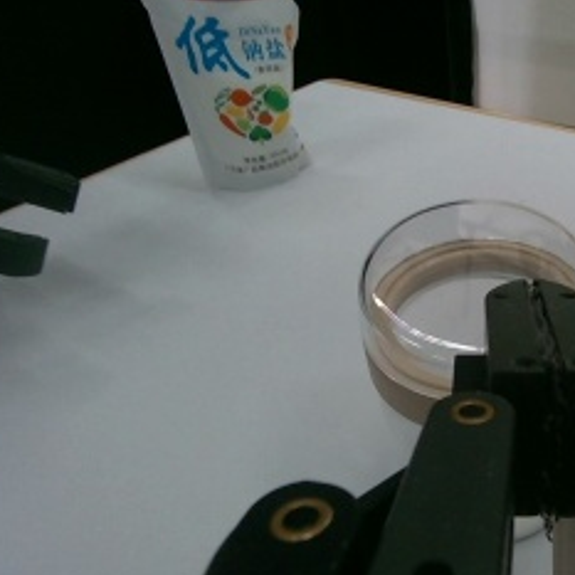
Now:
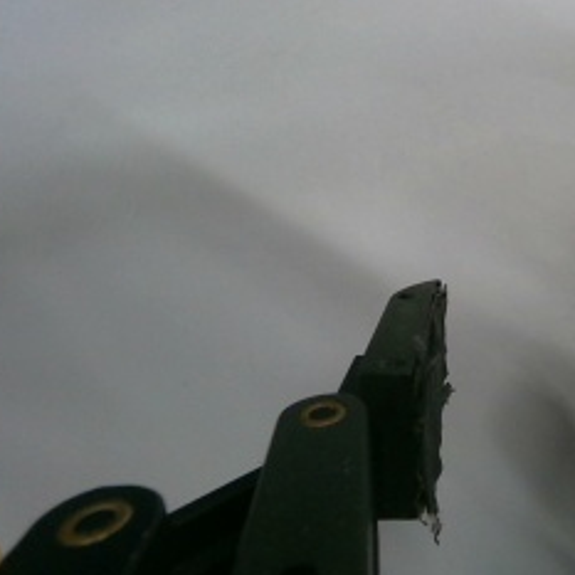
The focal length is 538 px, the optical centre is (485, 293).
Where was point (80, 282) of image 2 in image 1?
[33, 510]
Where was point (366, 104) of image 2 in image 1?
[255, 348]
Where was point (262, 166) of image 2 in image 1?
[176, 404]
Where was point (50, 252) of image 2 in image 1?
[10, 487]
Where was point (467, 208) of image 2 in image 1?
[316, 431]
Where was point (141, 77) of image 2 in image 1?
[87, 329]
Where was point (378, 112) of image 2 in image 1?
[263, 354]
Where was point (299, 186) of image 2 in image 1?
[202, 419]
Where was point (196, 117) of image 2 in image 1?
[128, 363]
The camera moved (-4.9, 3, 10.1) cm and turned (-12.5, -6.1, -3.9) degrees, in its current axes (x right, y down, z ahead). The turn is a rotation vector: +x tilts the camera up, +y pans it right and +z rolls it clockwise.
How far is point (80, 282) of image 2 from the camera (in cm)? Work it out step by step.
In image 1: (33, 510)
Lens distortion: small
Without the rotation = (33, 510) rotated by (12.5, 6.1, 3.9) degrees = (135, 347)
Shift in y = 347 − 282 = 65 px
Pixels from centre = 347 − 293 = 54 px
Depth = (focal length × move down − pixels from centre × move ahead) ÷ shift = (538 × 3 − 54 × 10.1) ÷ 65 = (1614 − 545.4) ÷ 65 = 1068.6 ÷ 65 = 16.4 cm
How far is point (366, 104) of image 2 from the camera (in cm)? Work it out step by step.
In image 1: (255, 348)
Lens distortion: small
Without the rotation = (255, 348) rotated by (12.5, 6.1, 3.9) degrees = (320, 217)
Shift in y = 217 − 104 = 113 px
Pixels from centre = 217 − 293 = -76 px
Depth = (focal length × move down − pixels from centre × move ahead) ÷ shift = (538 × 3 − (-76) × 10.1) ÷ 113 = (1614 − (-767.6)) ÷ 113 = 2381.6 ÷ 113 = 21.1 cm
